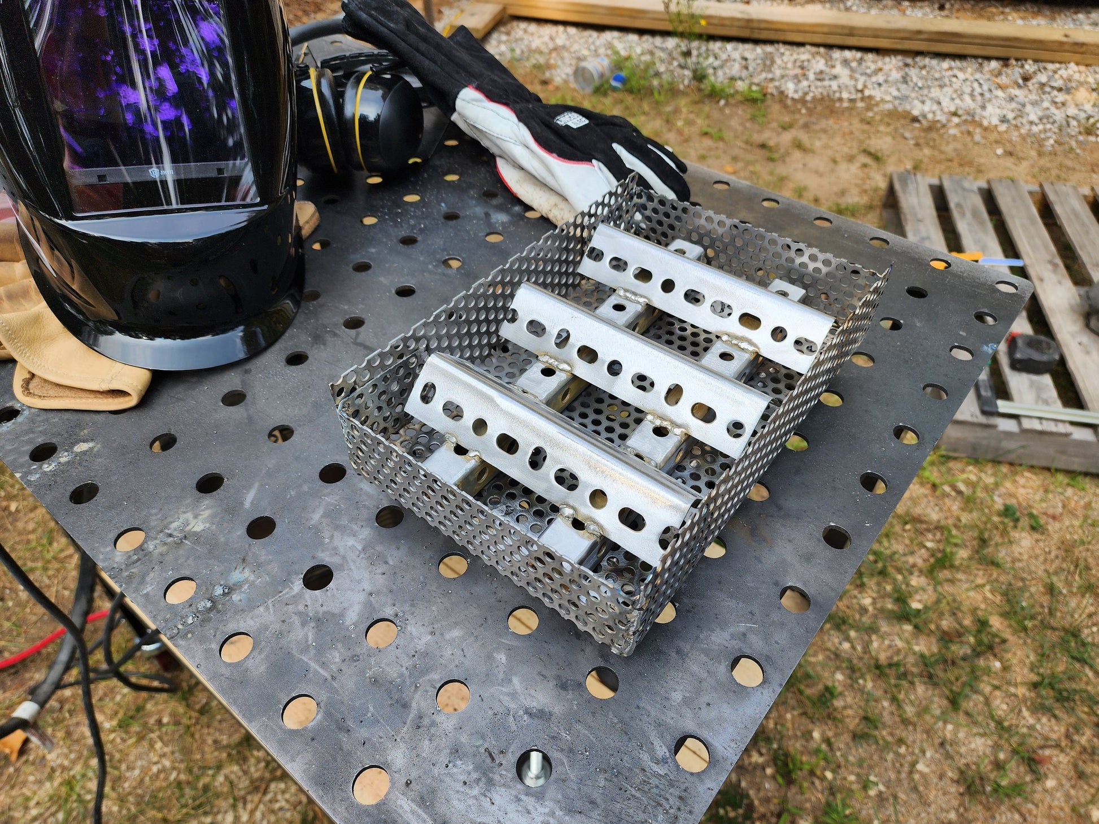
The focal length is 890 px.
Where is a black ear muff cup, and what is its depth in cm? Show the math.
Location: (319, 121)
Edge pixels: (311, 66), (325, 171)
Size in the image = √((325 - 311)² + (171 - 66)²) = 106 px
Physical size ≈ 10.9 cm
Depth = focal length × physical size / size in the image = 890 × 10.9 / 106 = 91.5 cm
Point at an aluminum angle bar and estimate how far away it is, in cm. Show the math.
Location: (552, 456)
Edge pixels: (420, 377), (677, 526)
Size in the image = √((677 - 420)² + (526 - 377)²) = 297 px
Physical size ≈ 21.5 cm
Depth = focal length × physical size / size in the image = 890 × 21.5 / 297 = 64.4 cm
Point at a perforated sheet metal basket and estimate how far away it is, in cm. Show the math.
Location: (701, 466)
Edge pixels: (406, 505), (873, 273)
Size in the image = √((873 - 406)² + (505 - 273)²) = 521 px
Physical size ≈ 40.7 cm
Depth = focal length × physical size / size in the image = 890 × 40.7 / 521 = 69.5 cm
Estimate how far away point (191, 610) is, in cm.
65.3
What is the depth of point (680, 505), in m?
0.602
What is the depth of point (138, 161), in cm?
68.6
